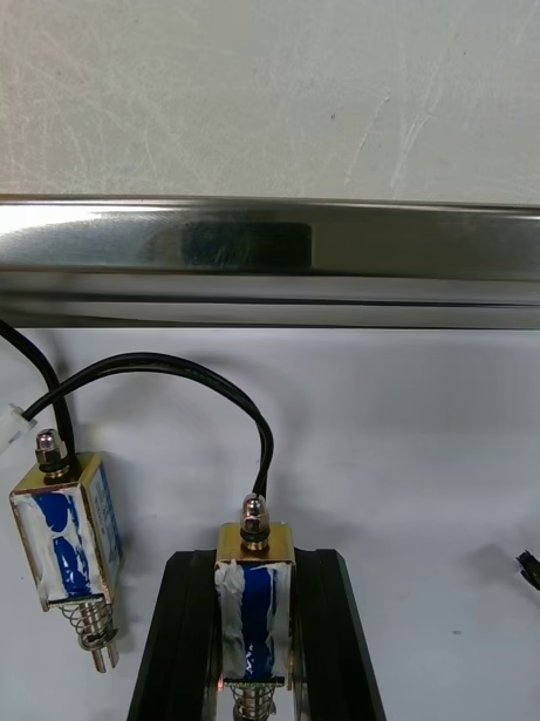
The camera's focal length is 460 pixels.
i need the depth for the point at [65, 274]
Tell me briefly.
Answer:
Estimated at 7.3cm.
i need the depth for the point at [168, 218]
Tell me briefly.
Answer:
Estimated at 7.0cm.
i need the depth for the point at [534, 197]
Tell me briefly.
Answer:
Estimated at 10.5cm.
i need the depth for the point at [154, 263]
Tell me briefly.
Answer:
Estimated at 7.1cm.
